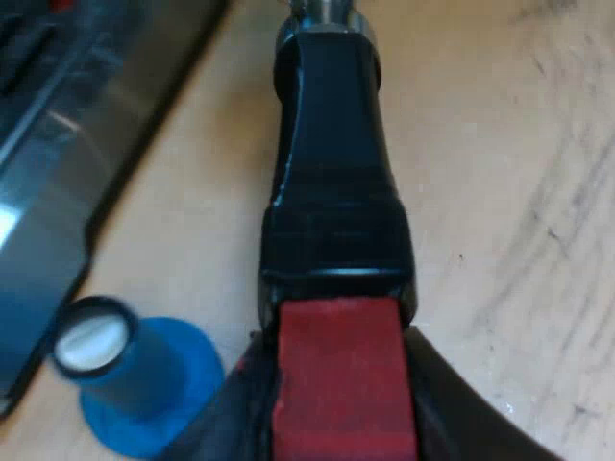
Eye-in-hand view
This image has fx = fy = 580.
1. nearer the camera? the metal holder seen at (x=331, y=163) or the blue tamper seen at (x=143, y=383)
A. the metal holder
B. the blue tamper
A
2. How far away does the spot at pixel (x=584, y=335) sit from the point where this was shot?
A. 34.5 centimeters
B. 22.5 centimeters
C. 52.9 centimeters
B
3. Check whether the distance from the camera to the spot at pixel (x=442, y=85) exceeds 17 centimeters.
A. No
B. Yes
B
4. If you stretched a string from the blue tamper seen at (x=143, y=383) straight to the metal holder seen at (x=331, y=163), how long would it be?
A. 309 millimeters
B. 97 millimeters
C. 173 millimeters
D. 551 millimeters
B
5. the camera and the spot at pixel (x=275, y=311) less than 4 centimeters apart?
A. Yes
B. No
B
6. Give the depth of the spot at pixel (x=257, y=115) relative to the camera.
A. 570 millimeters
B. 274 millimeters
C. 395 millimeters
B
